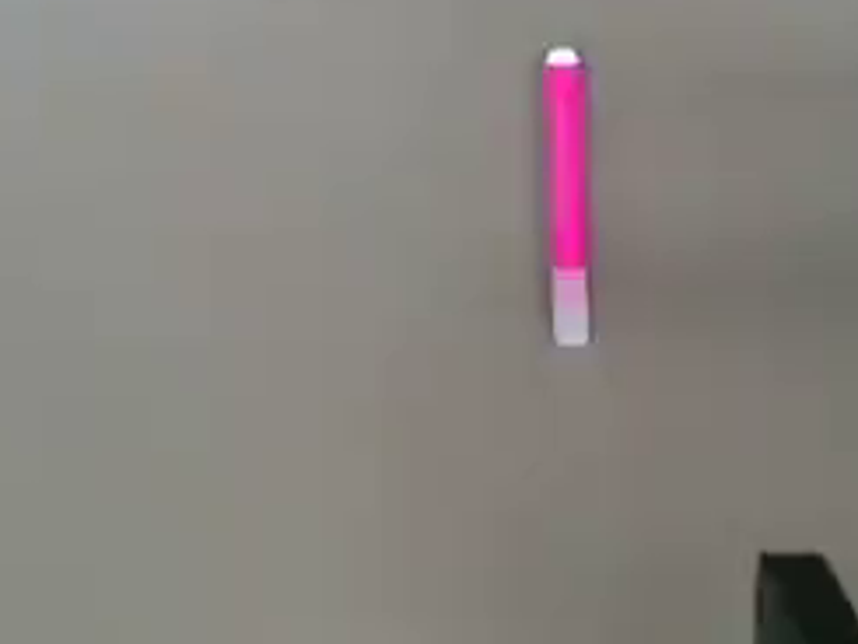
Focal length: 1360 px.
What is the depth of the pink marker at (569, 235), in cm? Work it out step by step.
True size ≈ 13.4 cm
Opposite edges: (564, 47), (573, 344)
Size in pixels = √((573 - 564)² + (344 - 47)²) = 297 px
Depth = focal length · true size / size in pixels = 1360 · 13.4 / 297 = 61.4 cm
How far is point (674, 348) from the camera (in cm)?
61.9
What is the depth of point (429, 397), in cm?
62.5
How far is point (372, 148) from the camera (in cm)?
61.1
